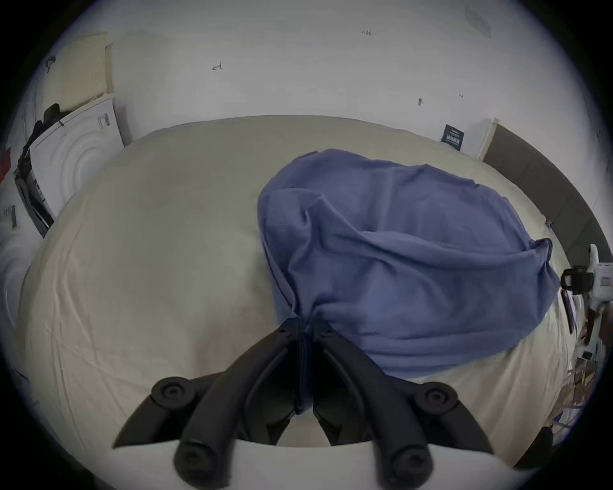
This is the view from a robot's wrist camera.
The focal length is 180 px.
- closer to camera: pixel [255, 100] or pixel [302, 137]?
- That's pixel [302, 137].
- Can you estimate how far pixel [398, 144] is from pixel [409, 104]?
- Roughly 19.5 in.
- What's the camera depth reading for pixel [398, 144]?
- Around 17.5 in.
- Out of pixel [409, 104] and pixel [429, 159], which is closer in?
- Pixel [429, 159] is closer.
